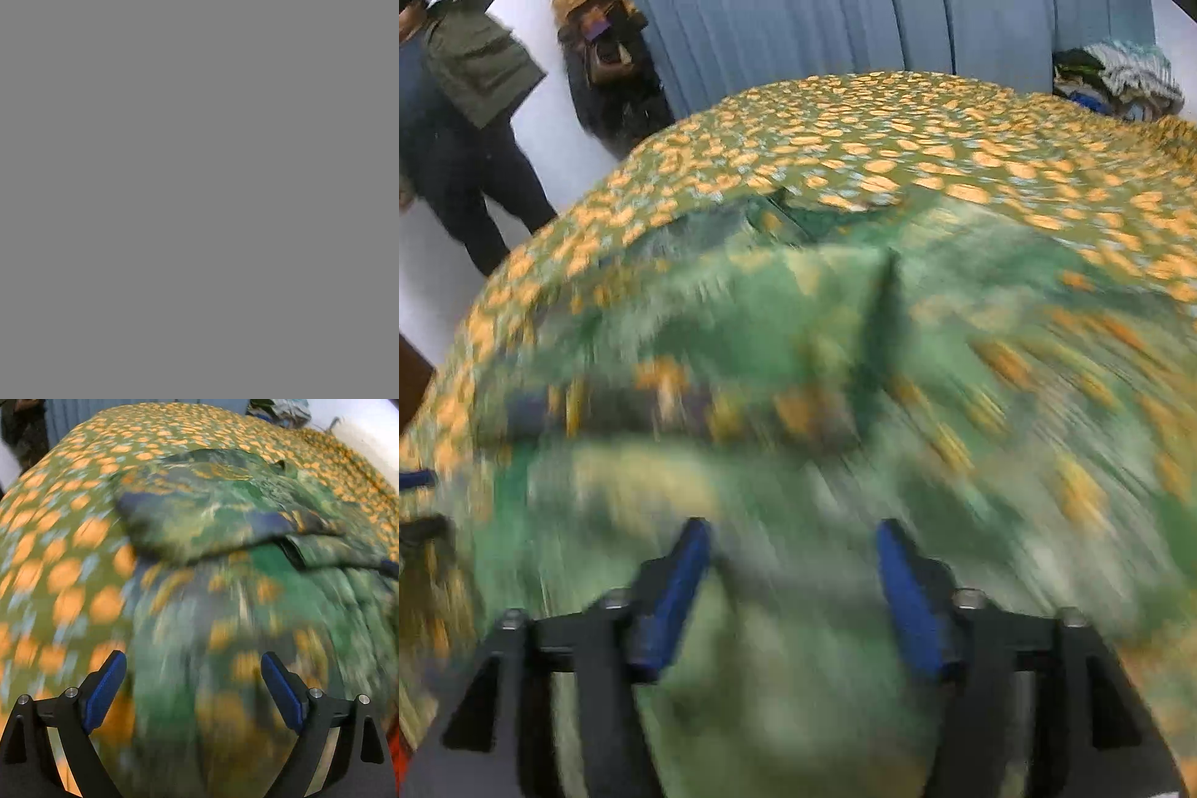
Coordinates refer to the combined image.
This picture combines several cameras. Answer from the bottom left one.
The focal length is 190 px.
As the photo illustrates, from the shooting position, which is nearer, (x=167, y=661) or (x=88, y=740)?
(x=88, y=740)

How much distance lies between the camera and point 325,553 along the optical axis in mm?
197

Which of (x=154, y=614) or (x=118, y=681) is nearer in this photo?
(x=118, y=681)

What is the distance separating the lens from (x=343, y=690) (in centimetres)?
11.7

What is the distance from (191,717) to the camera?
0.376 feet

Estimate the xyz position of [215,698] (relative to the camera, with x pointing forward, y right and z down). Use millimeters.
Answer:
(120, 12, 70)

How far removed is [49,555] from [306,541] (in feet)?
0.999

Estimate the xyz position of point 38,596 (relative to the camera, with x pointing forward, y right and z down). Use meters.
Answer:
(0.140, -0.161, -0.003)

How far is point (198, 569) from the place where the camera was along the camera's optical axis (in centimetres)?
17.3

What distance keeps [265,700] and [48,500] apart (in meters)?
0.373

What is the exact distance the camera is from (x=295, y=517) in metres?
0.208

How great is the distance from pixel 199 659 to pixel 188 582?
0.221ft

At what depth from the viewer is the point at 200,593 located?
0.160m

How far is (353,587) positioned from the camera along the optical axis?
18.5cm

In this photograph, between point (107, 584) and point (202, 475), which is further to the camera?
point (202, 475)

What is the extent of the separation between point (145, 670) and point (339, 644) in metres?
0.173

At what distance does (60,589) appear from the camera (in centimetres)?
14.9
